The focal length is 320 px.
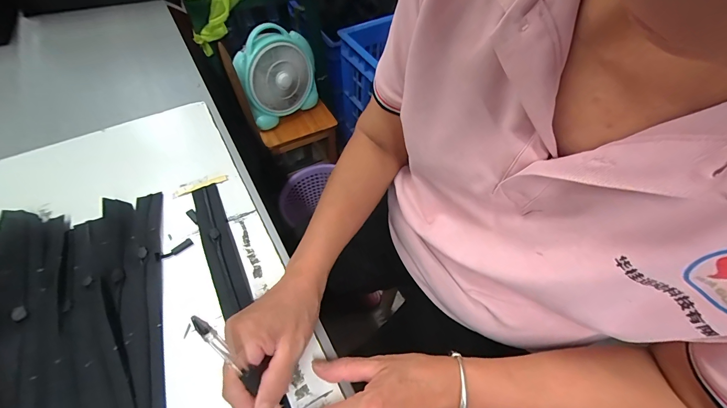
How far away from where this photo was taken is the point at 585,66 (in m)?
0.176

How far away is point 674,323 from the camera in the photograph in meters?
0.199

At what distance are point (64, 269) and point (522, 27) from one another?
0.483 m

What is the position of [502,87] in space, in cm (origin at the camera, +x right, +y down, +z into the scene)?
(9.4, -7.9, 21.9)

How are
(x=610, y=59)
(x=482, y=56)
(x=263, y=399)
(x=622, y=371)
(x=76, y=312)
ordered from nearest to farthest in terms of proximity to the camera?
(x=610, y=59)
(x=482, y=56)
(x=263, y=399)
(x=622, y=371)
(x=76, y=312)

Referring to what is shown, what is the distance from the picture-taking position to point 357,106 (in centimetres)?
108.4

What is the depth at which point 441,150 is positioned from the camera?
0.917 ft

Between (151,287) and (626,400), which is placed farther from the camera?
(151,287)

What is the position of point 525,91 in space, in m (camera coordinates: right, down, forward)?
(0.091, -0.064, 0.183)

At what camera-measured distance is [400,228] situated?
1.432 feet

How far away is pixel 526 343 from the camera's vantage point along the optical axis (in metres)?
0.355

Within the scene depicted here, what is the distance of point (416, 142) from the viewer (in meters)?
0.295

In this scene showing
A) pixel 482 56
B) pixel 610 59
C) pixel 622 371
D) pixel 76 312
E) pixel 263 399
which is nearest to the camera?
pixel 610 59

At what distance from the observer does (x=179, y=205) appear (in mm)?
410

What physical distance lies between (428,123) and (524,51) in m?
0.101

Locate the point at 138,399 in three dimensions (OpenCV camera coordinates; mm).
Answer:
(-201, 175, 289)

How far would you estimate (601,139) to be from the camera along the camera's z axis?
0.614 feet

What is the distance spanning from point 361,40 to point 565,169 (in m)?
0.901

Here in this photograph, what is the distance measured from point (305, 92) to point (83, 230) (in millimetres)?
694

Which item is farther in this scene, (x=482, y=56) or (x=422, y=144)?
(x=422, y=144)

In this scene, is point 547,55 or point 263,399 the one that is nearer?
point 547,55

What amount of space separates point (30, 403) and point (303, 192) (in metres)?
0.803

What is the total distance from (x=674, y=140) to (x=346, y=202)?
27.2 cm
